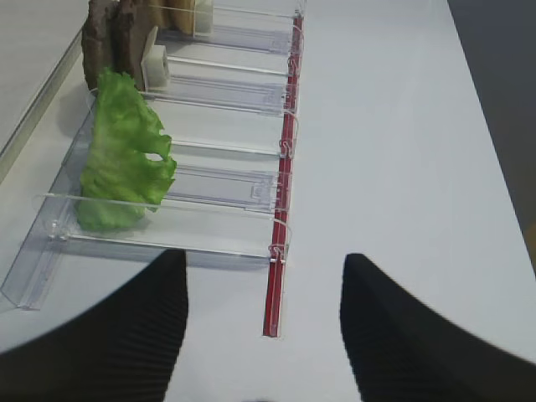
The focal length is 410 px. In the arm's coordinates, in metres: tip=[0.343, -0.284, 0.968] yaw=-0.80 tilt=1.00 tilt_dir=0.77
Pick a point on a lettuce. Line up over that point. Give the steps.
Lettuce: pixel (120, 173)
Spot straight below the gripper: (266, 385)
Gap right in the image ≈ -0.104 m
Gap up in the image ≈ 0.128 m
Image right, in the arm's axes = (cos(yaw), sin(yaw)) = (cos(-0.80), sin(-0.80)) = (0.697, -0.717)
Image up, in the arm's axes = (-sin(yaw), cos(yaw)) = (0.717, 0.697)
Move = gap right * image right + gap up * image up = -0.104 * (0.697, -0.717) + 0.128 * (0.717, 0.697) = (0.019, 0.164) m
Goal = tip + move = (0.343, -0.284) + (0.019, 0.164) = (0.362, -0.120) m
Length of the move = sqrt(0.019^2 + 0.164^2) = 0.165 m
Lined up before moving (within 0.02 m)? 0.165 >= 0.02, so no
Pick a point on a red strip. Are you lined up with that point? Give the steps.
Red strip: pixel (274, 296)
Spot straight below the gripper: (266, 385)
Gap right in the image ≈ 0.006 m
Gap up in the image ≈ 0.057 m
Image right, in the arm's axes = (cos(yaw), sin(yaw)) = (cos(-0.80), sin(-0.80)) = (0.697, -0.717)
Image up, in the arm's axes = (-sin(yaw), cos(yaw)) = (0.717, 0.697)
Move = gap right * image right + gap up * image up = 0.006 * (0.697, -0.717) + 0.057 * (0.717, 0.697) = (0.045, 0.035) m
Goal = tip + move = (0.343, -0.284) + (0.045, 0.035) = (0.388, -0.249) m
Length of the move = sqrt(0.045^2 + 0.035^2) = 0.057 m
Lined up (within 0.02 m)? 0.057 >= 0.02, so no
